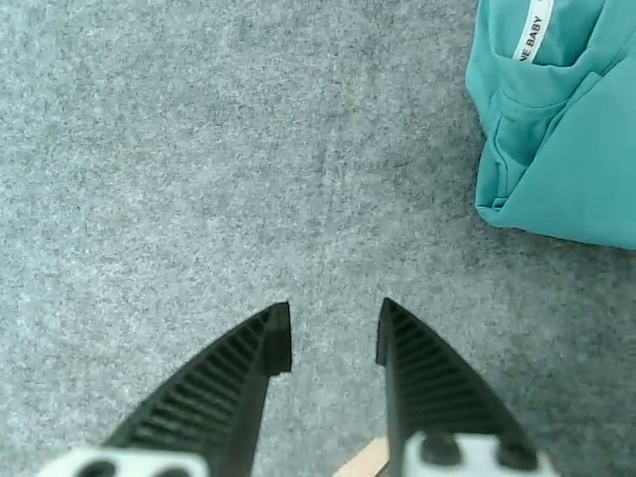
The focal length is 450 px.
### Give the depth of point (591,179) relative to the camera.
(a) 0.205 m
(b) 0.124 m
a

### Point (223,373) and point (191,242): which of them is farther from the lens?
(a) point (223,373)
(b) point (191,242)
b

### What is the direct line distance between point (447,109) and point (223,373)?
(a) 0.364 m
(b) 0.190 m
b

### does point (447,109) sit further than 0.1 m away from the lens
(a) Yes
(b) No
a

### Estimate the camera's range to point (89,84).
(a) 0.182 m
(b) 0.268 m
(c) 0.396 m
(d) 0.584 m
b

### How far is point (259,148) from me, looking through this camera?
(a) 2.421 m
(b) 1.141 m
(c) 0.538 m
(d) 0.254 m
d

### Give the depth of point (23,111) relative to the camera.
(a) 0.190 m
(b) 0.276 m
b

